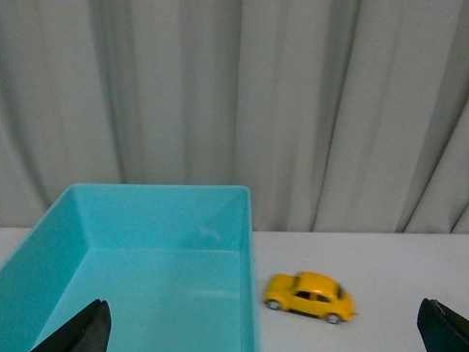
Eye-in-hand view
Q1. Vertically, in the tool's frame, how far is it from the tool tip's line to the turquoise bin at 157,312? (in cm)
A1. down: 24.7 cm

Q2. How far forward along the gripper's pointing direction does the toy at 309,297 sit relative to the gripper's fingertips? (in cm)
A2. roughly 26.4 cm

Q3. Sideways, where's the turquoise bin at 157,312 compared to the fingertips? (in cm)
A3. left: 8.6 cm

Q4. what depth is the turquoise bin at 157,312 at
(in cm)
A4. roughly 44.9 cm

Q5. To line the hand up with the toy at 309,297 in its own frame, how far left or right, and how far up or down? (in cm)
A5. right: 9.1 cm, down: 22.9 cm

